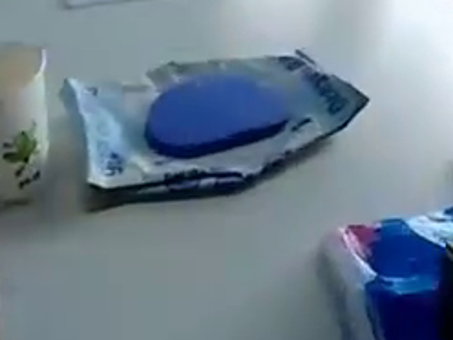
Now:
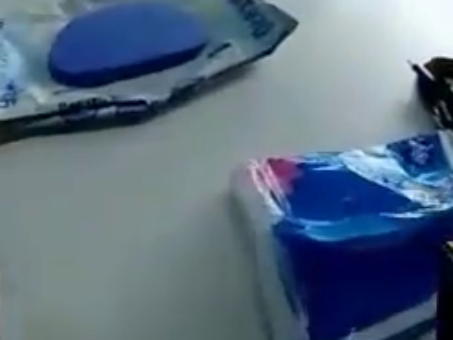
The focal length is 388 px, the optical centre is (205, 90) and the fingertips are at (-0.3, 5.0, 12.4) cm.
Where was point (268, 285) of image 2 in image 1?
[356, 332]
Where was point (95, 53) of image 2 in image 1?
[192, 127]
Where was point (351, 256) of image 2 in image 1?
[421, 307]
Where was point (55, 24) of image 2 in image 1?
[147, 95]
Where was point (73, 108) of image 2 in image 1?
[177, 179]
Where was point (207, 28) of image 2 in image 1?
[287, 103]
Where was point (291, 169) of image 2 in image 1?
[369, 234]
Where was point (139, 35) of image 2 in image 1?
[228, 109]
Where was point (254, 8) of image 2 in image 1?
[328, 84]
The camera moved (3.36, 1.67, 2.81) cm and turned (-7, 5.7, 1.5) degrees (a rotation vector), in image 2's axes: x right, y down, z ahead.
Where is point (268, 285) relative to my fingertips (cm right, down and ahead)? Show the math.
Match in image 1: (356, 332)
Lens distortion: too large to triangulate
Depth ≈ 14.0 cm
Right of the camera ≈ 2.5 cm
Down from the camera ≈ 7.8 cm
Offset = (right, down, depth) - fingertips = (2.5, 7.8, 14.0) - (-0.3, 5.0, 12.4) = (2.8, 2.8, 1.6) cm
Is that point where the fingertips would close? no
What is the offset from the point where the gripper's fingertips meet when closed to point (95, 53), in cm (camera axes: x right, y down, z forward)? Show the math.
Match in image 1: (192, 127)
Lens distortion: small
With the camera's turn undone = (192, 127) rotated by (7, -5.7, -1.5) degrees = (154, 80)
Parallax in x = 154 - 95 = 59 px
Pixels from centre = 154 - 205 = -51 px
Depth = (focal length · move right - pixels from centre · move ahead) / parallax = (388 · 3.36 - (-51) · 2.81) / 59 = (1303.68 - (-143.31)) / 59 = 1446.99 / 59 = 24.5 cm
Right of the camera ≈ -7.1 cm
Down from the camera ≈ -2.4 cm
Offset = (right, down, depth) - fingertips = (-7.1, -2.4, 24.5) - (-0.3, 5.0, 12.4) = (-6.8, -7.4, 12.1) cm
Is that point where the fingertips would close? no
